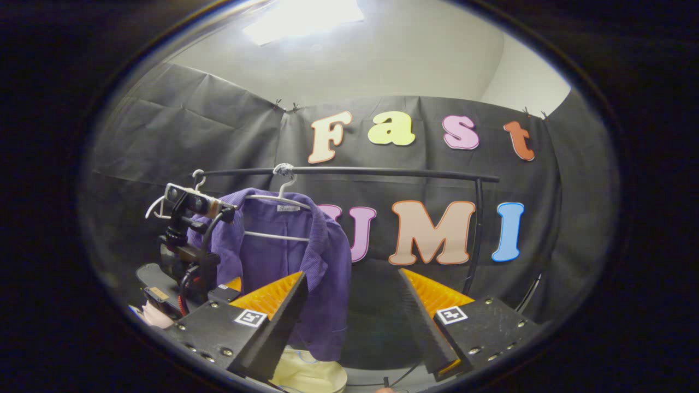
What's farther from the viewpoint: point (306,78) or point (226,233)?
Point (306,78) is further.

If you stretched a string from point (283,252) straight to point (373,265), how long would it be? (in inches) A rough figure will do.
Roughly 18 inches in a straight line.

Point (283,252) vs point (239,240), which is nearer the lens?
Should be point (239,240).

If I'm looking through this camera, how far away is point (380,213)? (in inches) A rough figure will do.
Its depth is about 29 inches.

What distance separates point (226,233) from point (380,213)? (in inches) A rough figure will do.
The distance is about 23 inches.

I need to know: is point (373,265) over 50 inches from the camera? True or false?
False.

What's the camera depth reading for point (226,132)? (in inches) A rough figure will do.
Approximately 27 inches.

